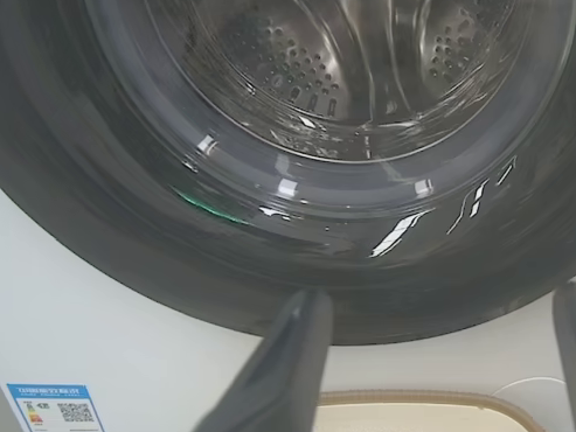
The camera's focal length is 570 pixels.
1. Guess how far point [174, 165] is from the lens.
Estimated at 43.1 centimeters.
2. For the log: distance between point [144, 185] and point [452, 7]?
~24.1 centimeters
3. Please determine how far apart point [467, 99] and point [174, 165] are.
21.3 centimeters
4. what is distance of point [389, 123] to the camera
Its depth is about 44.1 centimeters.
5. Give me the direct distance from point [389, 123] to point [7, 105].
They're about 24.2 centimeters apart.
